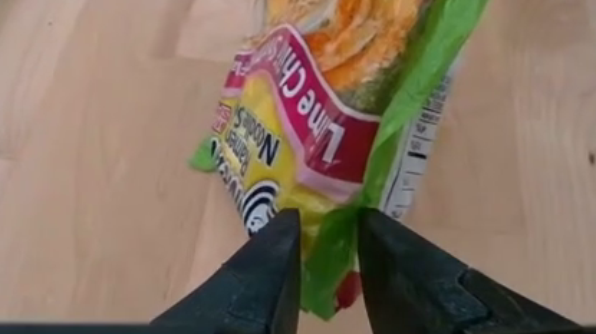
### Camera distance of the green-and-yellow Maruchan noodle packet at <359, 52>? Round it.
10cm.

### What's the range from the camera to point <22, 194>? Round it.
21cm.

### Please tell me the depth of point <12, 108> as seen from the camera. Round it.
23cm.

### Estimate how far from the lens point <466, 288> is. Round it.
7cm.

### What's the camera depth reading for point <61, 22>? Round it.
25cm.

